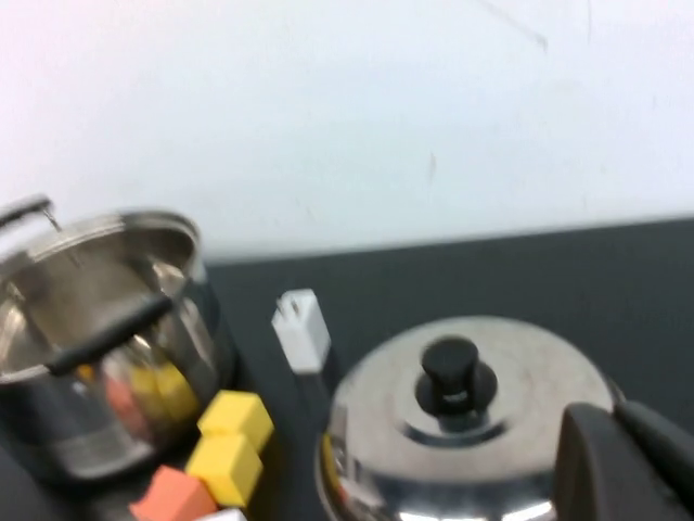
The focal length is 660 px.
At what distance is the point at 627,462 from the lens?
0.093 m

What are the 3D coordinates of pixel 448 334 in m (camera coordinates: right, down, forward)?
(0.075, 0.044, 0.480)

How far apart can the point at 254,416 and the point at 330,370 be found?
84 mm

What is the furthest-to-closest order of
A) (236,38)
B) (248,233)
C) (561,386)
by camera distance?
(248,233) > (236,38) > (561,386)

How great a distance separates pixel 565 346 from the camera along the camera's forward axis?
44.5cm

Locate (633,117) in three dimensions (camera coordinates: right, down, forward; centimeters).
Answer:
(24.5, -13.3, 56.3)

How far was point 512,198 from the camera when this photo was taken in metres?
0.637

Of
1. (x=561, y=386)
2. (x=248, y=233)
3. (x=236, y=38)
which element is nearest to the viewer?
(x=561, y=386)

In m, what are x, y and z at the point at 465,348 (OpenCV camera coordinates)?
(0.075, 0.046, 0.409)

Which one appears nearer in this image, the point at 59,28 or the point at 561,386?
the point at 561,386

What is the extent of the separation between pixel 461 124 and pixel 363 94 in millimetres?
93

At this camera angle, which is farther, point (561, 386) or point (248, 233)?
point (248, 233)

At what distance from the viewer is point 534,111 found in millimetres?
580

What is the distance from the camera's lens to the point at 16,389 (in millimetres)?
430

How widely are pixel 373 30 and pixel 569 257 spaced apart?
0.259 m

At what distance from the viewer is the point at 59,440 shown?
0.464 m

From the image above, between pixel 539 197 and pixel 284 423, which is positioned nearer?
pixel 284 423

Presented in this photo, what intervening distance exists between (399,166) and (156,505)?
377 millimetres

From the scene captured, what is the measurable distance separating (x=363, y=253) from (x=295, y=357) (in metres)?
0.162

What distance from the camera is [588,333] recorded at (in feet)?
1.641

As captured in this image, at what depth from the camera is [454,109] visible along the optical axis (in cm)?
59.5

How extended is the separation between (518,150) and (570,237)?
3.63 inches

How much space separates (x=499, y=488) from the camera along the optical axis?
368 mm
